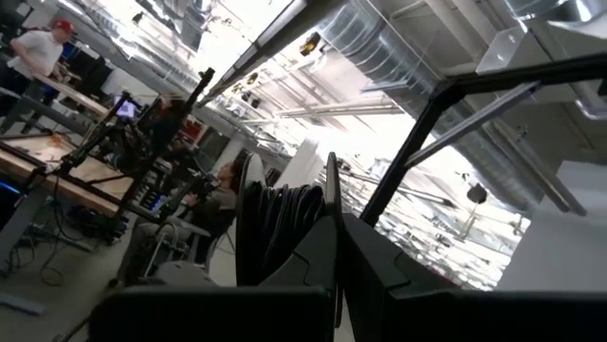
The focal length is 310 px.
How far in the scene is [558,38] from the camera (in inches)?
55.71

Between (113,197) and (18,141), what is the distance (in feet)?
2.241

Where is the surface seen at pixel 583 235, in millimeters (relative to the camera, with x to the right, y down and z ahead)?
(2515, 556, 2741)

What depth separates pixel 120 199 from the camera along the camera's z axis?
1.974m

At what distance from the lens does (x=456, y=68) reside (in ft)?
9.238

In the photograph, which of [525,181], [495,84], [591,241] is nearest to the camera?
[495,84]

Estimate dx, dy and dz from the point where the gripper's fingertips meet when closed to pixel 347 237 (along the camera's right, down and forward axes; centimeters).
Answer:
(0.2, -0.1, -2.4)

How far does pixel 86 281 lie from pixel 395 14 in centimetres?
333.4

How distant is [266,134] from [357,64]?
318.4 centimetres

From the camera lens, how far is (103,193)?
6.361 feet

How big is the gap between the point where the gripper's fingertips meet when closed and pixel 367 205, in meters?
0.642

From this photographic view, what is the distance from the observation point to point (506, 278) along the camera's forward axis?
3092mm

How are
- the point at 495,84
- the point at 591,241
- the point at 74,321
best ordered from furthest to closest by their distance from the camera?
the point at 591,241 > the point at 74,321 > the point at 495,84

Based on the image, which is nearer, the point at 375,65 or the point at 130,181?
the point at 130,181

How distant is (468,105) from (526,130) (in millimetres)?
617

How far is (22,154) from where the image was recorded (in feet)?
5.863

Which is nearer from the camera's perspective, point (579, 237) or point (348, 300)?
point (348, 300)

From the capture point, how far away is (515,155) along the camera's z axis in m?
2.716

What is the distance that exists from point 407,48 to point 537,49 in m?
1.279

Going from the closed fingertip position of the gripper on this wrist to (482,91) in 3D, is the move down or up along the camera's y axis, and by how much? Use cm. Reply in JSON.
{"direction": "up", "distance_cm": 19.9}

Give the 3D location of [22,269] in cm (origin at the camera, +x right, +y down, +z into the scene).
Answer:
(-194.5, 65.8, 208.8)

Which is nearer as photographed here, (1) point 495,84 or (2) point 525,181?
(1) point 495,84

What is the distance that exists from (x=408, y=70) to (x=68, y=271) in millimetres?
3236

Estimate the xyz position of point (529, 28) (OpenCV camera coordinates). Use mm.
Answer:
(1070, -693, 1446)

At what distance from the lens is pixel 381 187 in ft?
2.386

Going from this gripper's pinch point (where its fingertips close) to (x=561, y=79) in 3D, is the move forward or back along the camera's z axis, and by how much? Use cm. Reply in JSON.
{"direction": "forward", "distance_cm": 40.0}

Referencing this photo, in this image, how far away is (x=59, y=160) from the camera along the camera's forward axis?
1996 millimetres
